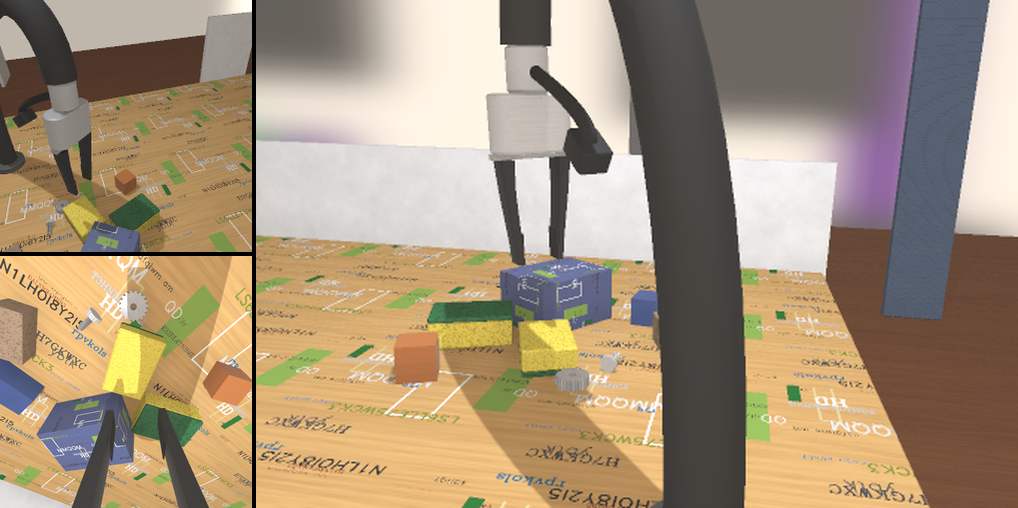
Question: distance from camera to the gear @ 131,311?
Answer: 8.3 inches

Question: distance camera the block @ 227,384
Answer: 8.8 inches

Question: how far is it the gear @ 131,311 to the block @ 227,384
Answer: 6.1 inches

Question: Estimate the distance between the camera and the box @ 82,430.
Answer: 9.6 inches

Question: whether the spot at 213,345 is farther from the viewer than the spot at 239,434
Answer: nope

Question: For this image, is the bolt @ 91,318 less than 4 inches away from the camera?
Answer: nope

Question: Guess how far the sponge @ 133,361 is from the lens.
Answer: 8.9 inches

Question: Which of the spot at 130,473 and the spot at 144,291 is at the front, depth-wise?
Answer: the spot at 144,291

